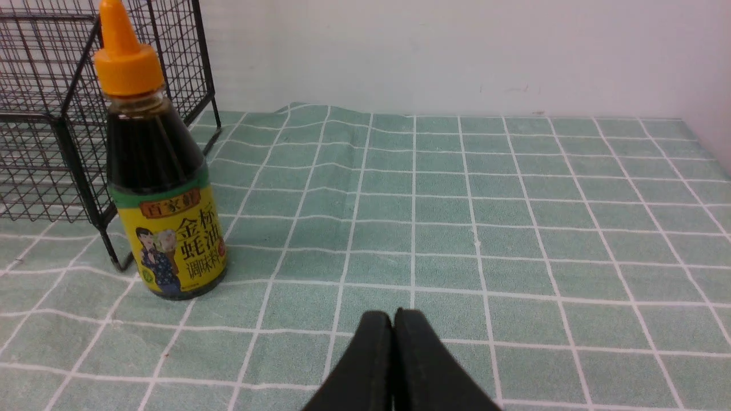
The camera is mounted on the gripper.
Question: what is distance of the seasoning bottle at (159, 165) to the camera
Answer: About 30 centimeters

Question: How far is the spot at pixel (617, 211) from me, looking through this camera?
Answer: About 47 centimeters

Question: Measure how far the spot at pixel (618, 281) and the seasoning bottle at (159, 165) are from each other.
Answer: About 33 centimeters

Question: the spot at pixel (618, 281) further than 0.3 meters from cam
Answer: Yes

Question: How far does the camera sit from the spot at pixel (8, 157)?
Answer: About 50 centimeters

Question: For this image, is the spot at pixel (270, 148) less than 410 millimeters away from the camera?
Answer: No

